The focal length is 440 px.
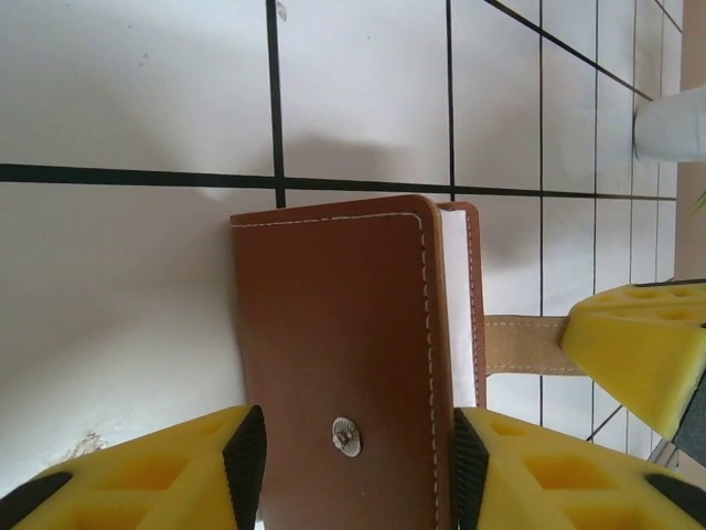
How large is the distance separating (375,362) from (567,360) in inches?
3.51

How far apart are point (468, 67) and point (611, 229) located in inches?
9.52

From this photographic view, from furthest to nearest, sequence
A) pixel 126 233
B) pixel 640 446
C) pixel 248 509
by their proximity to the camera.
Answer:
1. pixel 640 446
2. pixel 126 233
3. pixel 248 509

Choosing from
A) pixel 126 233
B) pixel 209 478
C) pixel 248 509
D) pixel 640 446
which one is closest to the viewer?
pixel 209 478

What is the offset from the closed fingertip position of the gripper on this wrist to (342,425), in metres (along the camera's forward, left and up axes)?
(0.012, 0.003, -0.004)

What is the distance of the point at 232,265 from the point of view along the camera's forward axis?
134 millimetres

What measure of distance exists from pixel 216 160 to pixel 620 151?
1.263 ft

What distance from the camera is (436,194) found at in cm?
20.3

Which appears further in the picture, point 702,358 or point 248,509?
point 702,358

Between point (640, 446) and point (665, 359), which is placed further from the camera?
point (640, 446)

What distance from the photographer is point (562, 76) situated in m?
0.293

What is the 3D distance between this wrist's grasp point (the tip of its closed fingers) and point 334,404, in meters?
0.014

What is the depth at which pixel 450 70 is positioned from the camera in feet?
0.680

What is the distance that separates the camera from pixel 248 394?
135 millimetres

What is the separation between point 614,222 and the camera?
0.383 m

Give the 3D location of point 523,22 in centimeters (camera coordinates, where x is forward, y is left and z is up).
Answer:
(25.4, -10.1, 14.4)

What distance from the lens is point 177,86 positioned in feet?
0.395

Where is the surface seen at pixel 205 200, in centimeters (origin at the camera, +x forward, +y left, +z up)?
(12.8, 4.3, 2.0)

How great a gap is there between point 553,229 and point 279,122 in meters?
0.220

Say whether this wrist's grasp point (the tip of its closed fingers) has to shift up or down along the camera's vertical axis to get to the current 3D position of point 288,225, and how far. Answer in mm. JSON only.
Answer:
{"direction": "up", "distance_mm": 45}

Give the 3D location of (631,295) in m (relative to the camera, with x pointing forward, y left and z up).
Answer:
(0.155, -0.101, -0.010)

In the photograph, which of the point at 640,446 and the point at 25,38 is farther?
the point at 640,446

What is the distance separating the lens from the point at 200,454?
70 mm

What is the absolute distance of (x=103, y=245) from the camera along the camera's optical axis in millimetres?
110

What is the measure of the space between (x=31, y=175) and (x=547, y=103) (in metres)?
0.282

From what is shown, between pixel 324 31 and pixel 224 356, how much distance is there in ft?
0.384

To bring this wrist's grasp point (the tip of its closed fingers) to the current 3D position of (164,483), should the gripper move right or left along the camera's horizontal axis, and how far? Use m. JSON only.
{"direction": "left", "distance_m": 0.032}
